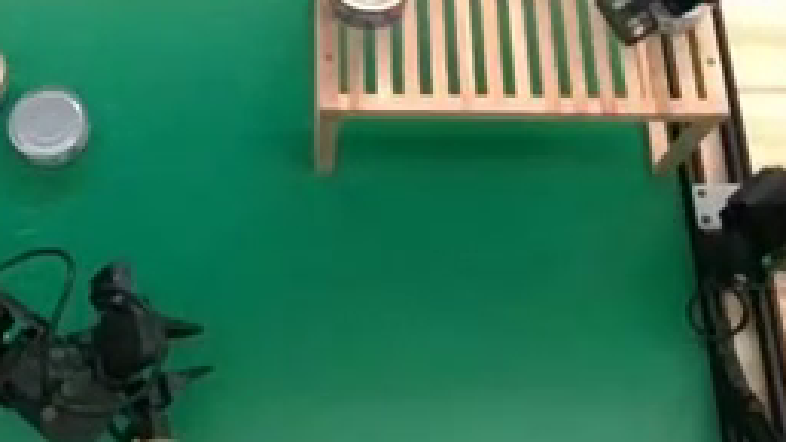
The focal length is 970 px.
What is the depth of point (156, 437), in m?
0.848
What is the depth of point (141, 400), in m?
0.879
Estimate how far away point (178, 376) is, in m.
0.908
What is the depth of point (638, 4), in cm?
86.5
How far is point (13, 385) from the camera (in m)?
0.791
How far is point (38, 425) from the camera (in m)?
0.754
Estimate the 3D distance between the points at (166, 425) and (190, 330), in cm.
11.0
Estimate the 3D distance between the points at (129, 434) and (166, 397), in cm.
4.5
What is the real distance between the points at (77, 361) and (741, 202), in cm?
62.7
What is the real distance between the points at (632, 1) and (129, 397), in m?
0.576
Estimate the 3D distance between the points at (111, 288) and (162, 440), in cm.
14.7
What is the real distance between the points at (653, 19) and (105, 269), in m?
0.550
